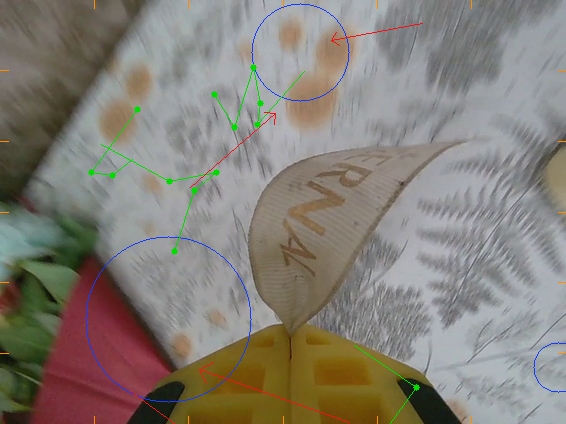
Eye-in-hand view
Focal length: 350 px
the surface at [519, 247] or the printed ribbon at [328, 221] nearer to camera the printed ribbon at [328, 221]
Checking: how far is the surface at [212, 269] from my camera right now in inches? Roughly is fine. 12 in
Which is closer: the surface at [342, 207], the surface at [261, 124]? the surface at [342, 207]
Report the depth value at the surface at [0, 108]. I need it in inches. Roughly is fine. 11 in
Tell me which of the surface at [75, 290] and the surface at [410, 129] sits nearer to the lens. the surface at [410, 129]
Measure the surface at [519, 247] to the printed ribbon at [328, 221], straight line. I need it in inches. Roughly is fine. 8 in
